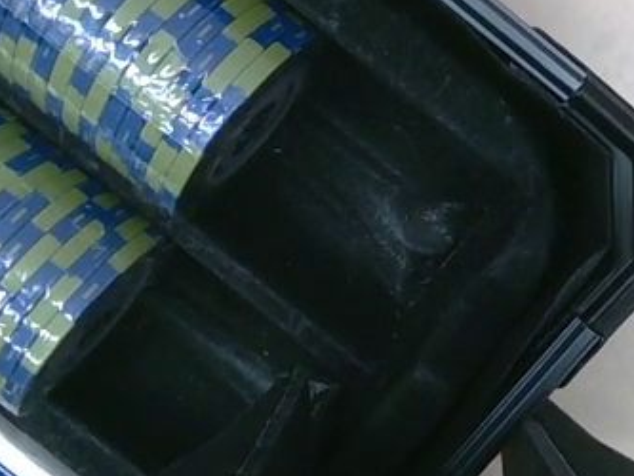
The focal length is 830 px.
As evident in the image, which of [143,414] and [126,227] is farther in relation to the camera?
[143,414]

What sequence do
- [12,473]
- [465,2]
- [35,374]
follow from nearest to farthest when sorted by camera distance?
[465,2] → [35,374] → [12,473]

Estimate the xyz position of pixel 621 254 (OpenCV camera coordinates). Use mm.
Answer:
(42, 2, 111)

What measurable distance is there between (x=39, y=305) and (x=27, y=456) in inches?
1.63

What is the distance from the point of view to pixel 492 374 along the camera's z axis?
12.3cm

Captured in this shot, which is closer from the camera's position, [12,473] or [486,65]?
[486,65]

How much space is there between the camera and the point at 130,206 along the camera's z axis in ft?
0.470

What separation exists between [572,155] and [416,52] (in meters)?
0.029

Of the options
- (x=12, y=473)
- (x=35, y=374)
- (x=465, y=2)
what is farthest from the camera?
(x=12, y=473)

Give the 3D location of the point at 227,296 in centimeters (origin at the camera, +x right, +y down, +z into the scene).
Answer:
(-1.6, 1.1, 15.8)

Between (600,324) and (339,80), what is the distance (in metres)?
0.062

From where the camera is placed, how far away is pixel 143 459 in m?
0.161

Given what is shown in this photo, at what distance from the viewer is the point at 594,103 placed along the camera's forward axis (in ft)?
0.357

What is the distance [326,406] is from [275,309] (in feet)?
0.061

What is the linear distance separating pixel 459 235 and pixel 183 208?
4.6 centimetres

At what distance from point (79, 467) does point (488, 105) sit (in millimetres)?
102

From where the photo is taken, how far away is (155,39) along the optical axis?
0.122m

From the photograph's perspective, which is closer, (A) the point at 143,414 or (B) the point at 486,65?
(B) the point at 486,65

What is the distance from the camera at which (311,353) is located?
14.6cm

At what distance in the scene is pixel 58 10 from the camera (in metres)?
0.123

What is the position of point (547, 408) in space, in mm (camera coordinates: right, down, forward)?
(33, 25, 118)

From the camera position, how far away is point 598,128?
11.1 cm

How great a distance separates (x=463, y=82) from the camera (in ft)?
0.410
